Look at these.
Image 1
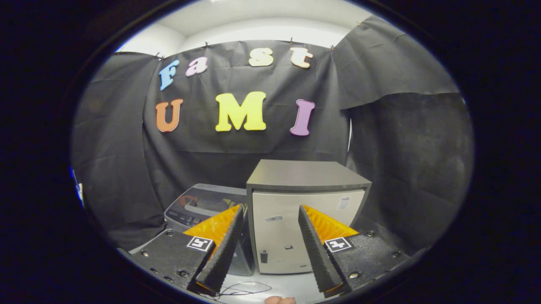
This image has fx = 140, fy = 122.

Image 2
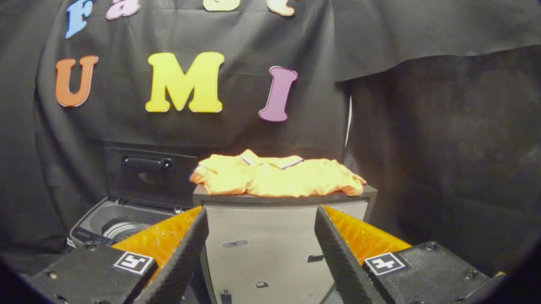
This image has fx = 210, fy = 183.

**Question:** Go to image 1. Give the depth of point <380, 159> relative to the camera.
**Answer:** About 59.1 centimeters.

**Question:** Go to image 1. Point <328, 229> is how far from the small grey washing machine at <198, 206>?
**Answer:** Just about 65.6 centimeters.

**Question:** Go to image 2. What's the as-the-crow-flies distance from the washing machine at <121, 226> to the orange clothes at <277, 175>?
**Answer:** I get 61.7 centimeters.

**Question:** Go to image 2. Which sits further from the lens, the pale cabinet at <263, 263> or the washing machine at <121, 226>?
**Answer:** The washing machine is farther.

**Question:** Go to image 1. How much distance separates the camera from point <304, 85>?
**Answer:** Estimated at 85.9 centimeters.

